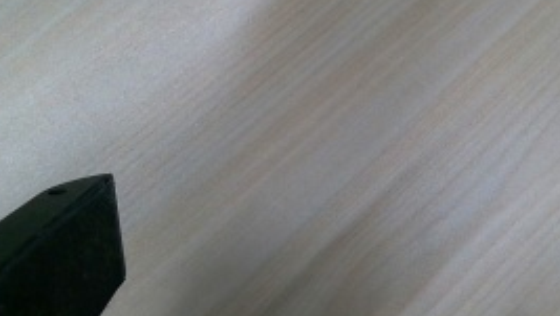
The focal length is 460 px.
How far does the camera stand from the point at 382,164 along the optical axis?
0.462 ft

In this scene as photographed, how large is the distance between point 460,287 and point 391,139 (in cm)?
5.1

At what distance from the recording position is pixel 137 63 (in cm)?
14.0

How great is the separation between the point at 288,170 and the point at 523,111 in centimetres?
8.2

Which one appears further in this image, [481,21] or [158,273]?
[481,21]

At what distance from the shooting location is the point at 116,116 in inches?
5.39

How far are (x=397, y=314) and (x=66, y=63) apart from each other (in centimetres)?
12.3

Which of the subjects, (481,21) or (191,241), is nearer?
(191,241)

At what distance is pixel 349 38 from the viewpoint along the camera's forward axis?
0.148 m

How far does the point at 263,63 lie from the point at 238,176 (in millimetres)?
36

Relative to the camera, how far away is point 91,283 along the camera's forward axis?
0.258 feet

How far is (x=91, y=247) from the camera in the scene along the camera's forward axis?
0.079 meters

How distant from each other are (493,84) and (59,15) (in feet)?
0.450

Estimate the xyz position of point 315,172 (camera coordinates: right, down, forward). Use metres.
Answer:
(0.011, 0.005, 0.138)

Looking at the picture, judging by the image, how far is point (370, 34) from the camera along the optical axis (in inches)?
5.86

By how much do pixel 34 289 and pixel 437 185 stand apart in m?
0.114

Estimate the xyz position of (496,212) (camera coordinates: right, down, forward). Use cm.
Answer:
(7.0, 1.7, 14.1)

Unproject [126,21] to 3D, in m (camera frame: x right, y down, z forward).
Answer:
(-0.045, -0.041, 0.143)

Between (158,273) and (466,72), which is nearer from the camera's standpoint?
(158,273)

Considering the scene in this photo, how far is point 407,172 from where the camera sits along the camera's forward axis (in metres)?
0.141

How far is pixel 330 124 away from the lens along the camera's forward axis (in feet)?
0.465
